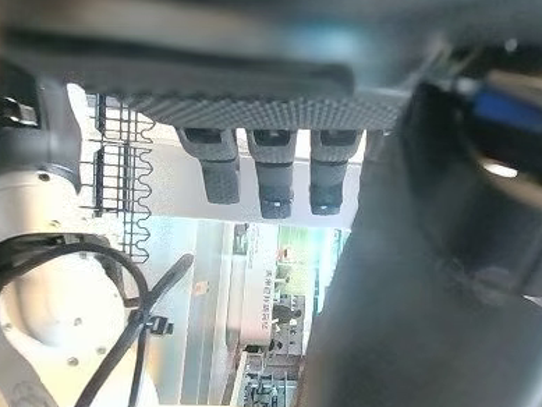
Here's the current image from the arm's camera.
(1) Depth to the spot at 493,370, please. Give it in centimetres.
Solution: It's roughly 5.8 centimetres from the lens.
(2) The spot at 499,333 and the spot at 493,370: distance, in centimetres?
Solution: Roughly 0.7 centimetres.
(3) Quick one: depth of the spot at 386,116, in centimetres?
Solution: The depth is 7.1 centimetres.
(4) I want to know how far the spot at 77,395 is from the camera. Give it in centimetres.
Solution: Roughly 25.5 centimetres from the viewpoint.
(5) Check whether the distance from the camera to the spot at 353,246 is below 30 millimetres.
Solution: no
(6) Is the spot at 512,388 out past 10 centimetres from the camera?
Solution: no
